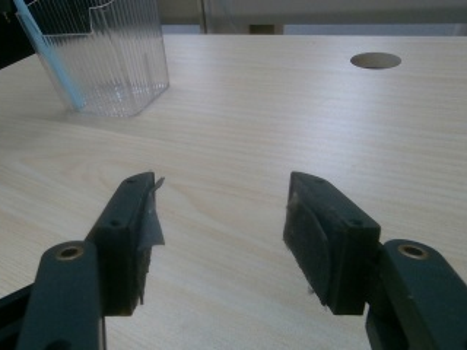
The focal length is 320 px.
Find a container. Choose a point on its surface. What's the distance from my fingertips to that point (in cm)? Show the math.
Where the fingertips would meet: at (218, 199), depth ≈ 11.2 cm
Container: at (120, 66), depth ≈ 28.8 cm
Ahead = object depth - fingertip depth = 28.8 - 11.2 = 17.6 cm
Right of the fingertips ≈ -7.5 cm
Down from the fingertips ≈ -10.8 cm
Straight-line distance = √(ahead² + right² + down²) = √(17.6² + (-7.5)² + (-10.8)²) = 22.0 cm
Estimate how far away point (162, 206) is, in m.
0.220
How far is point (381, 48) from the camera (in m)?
0.366
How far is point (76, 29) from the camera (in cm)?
33.9
